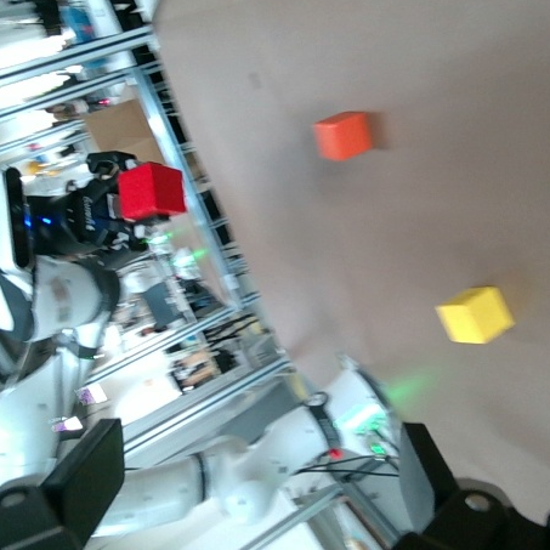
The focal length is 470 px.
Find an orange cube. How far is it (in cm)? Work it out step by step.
Pixel: (344, 134)
Opposite edges: (317, 143), (372, 129)
Apparent span = sqrt((372 - 317)^2 + (143 - 129)^2) = 57 px
Actual span: about 7.4 cm
Depth = focal length * actual span / apparent span = 470 * 7.4 / 57 = 61.0 cm
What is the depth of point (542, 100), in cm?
37.8
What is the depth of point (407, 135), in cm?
55.1
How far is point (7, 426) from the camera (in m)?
0.599
